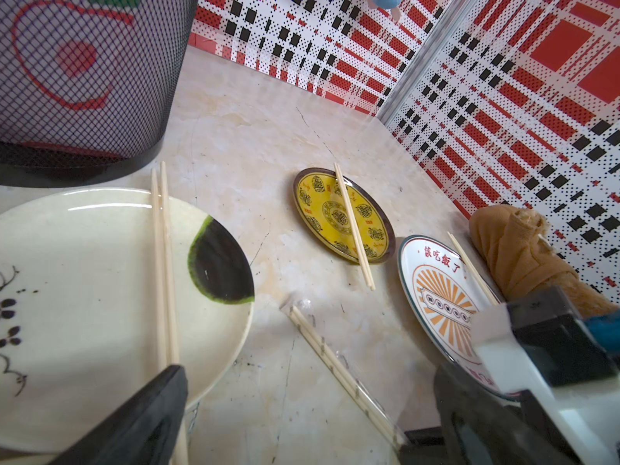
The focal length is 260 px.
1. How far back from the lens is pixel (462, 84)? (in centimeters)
About 67.6 centimeters
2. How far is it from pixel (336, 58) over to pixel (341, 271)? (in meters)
About 0.575 meters
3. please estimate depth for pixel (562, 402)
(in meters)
About 0.124 meters
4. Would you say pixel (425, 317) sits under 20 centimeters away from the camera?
Nope
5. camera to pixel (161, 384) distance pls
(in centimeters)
About 8.5 centimeters
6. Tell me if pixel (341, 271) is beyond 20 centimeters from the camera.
Yep
